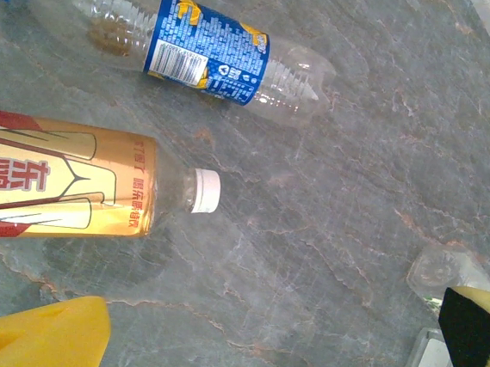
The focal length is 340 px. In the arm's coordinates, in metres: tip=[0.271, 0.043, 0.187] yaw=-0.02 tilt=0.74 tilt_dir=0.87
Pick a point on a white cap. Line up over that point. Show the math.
White cap: pixel (208, 183)
Spot straight below the gripper: (155, 249)
Offset right in the picture ≈ 0.025 m
Offset up in the picture ≈ 0.046 m
Picture right, in the arm's axes = (cos(yaw), sin(yaw)) = (cos(-0.02), sin(-0.02)) = (1.000, -0.020)
Picture up, in the arm's axes = (-sin(yaw), cos(yaw)) = (0.020, 1.000)
Move = offset right × picture right + offset up × picture up = 0.025 × (1.000, -0.020) + 0.046 × (0.020, 1.000) = (0.026, 0.045) m
Goal = tip + move = (0.271, 0.043) + (0.026, 0.045) = (0.297, 0.088) m
Distance to move = √(0.026² + 0.045²) = 0.052 m
Lined up before moving (within 0.02 m)? 0.052 ≥ 0.02, so no
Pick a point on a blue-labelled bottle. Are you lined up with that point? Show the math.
Blue-labelled bottle: pixel (119, 19)
Spot straight below the gripper: (155, 249)
Offset right in the picture ≈ -0.034 m
Offset up in the picture ≈ 0.144 m
Picture right, in the arm's axes = (cos(yaw), sin(yaw)) = (cos(-0.02), sin(-0.02)) = (1.000, -0.020)
Picture up, in the arm's axes = (-sin(yaw), cos(yaw)) = (0.020, 1.000)
Move = offset right × picture right + offset up × picture up = -0.034 × (1.000, -0.020) + 0.144 × (0.020, 1.000) = (-0.031, 0.145) m
Goal = tip + move = (0.271, 0.043) + (-0.031, 0.145) = (0.240, 0.188) m
Distance to move = √((-0.031)² + 0.145²) = 0.148 m
Lined up (within 0.02 m)? 0.148 ≥ 0.02, so no
